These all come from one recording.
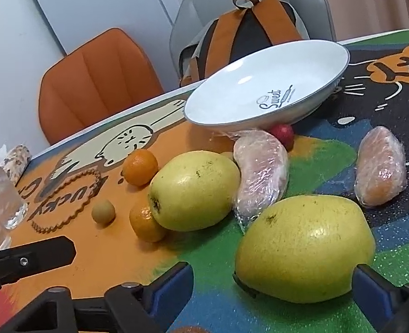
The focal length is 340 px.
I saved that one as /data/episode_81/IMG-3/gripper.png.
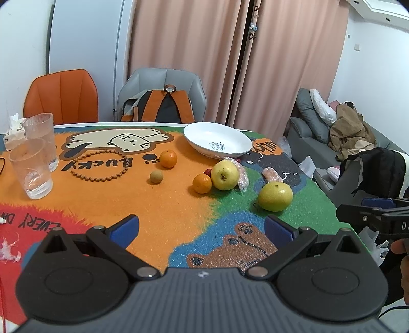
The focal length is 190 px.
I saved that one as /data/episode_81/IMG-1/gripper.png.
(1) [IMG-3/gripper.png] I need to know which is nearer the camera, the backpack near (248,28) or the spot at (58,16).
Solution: The backpack near (248,28) is in front.
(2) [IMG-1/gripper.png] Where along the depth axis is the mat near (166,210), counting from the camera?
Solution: It's 0.332 m away.
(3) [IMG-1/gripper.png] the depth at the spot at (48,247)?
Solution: Depth: 0.063 m.
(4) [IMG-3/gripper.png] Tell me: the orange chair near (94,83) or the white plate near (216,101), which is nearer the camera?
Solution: The white plate is nearer the lens.
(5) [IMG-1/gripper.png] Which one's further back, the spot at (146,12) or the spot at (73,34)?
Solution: My answer is the spot at (146,12).
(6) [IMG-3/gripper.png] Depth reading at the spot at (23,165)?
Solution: Approximately 0.757 m.
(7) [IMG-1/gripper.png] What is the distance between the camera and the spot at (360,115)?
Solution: It's roughly 1.645 m from the lens.
